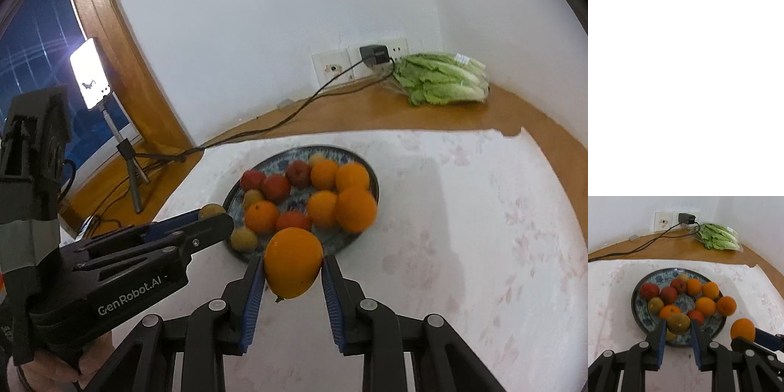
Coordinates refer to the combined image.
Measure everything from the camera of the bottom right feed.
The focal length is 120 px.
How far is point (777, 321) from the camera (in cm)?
22.6
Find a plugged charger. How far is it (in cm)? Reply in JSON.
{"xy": [686, 218], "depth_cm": 43.0}
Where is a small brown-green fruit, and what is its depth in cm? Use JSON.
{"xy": [678, 324], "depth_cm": 10.9}
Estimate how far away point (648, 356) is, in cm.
7.0
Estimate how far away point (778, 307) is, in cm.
25.7
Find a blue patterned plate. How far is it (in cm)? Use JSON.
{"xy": [639, 312], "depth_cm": 18.7}
